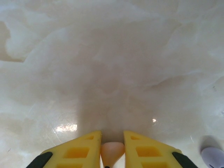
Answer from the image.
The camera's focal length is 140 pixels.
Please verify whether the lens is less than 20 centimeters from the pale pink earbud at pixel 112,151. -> yep
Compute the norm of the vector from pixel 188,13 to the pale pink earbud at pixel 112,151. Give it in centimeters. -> roughly 9.2 centimeters
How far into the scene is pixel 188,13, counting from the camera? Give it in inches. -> Somewhere near 2.9 inches.
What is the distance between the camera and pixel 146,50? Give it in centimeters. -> The depth is 8.0 centimeters.
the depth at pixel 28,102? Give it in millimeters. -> Depth: 89 millimeters.
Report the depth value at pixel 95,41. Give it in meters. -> About 0.079 meters from the camera.
